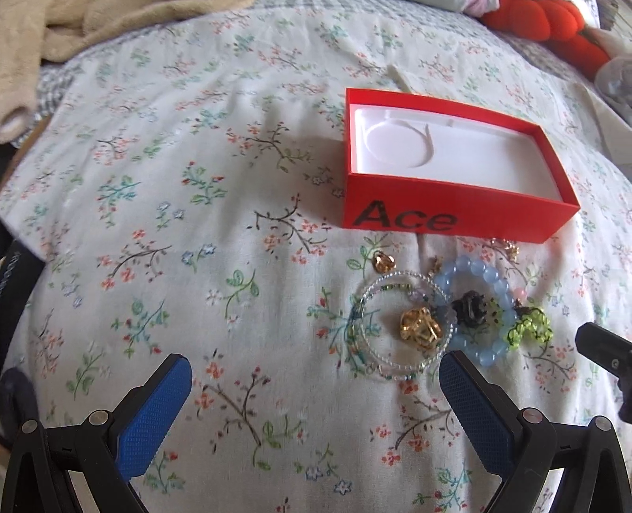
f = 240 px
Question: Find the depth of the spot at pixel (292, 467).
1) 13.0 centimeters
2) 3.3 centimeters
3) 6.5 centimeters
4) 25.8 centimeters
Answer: 1

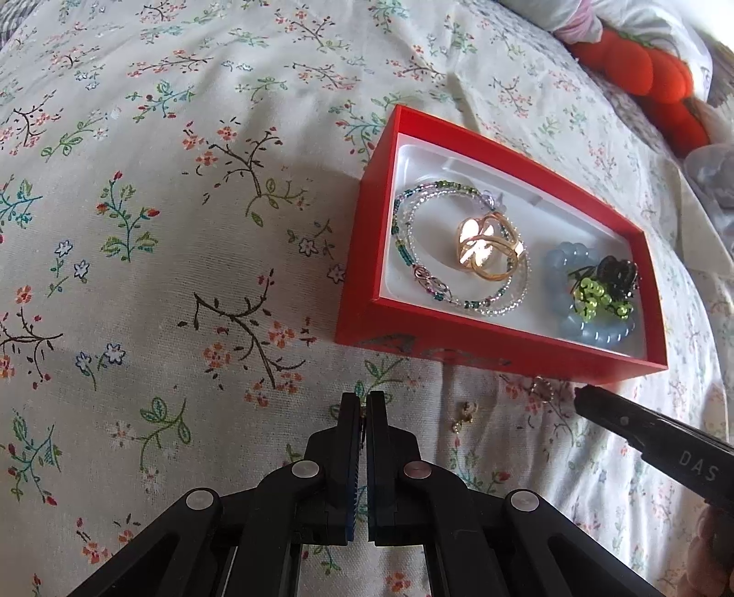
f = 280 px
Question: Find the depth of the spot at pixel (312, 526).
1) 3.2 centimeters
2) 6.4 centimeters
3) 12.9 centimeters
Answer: 2

